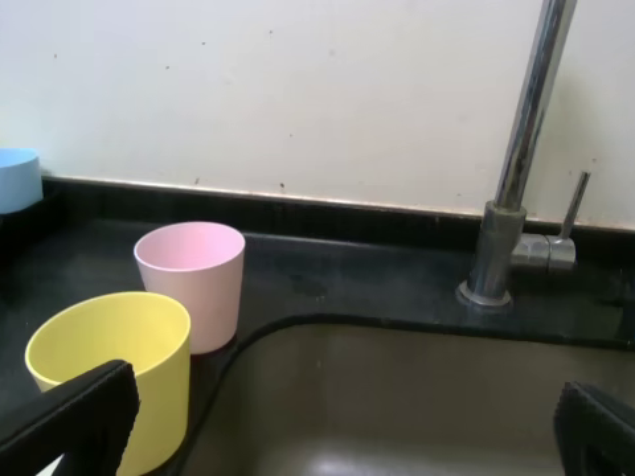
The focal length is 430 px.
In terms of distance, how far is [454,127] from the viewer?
45.1 cm

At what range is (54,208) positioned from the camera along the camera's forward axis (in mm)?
501

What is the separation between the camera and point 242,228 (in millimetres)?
512

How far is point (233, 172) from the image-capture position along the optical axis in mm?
502

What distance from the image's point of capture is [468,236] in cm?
47.8

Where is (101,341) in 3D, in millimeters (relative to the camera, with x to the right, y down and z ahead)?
(-127, 61, 263)

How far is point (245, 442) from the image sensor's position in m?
0.35

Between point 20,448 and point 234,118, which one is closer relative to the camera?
point 20,448

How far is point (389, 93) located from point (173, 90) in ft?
0.75

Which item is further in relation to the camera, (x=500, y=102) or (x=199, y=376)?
(x=500, y=102)

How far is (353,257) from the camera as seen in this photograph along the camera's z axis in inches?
18.68

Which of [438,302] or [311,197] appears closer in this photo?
[438,302]

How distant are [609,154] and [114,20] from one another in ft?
1.76

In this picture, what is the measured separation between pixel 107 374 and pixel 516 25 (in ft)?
1.49

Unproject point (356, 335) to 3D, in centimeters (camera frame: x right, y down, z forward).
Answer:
(3.5, 8.6, 38.3)

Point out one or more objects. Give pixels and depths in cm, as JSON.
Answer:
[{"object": "metal tap", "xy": [520, 173], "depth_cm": 36.2}]

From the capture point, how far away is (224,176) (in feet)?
1.66

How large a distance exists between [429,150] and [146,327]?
1.092ft
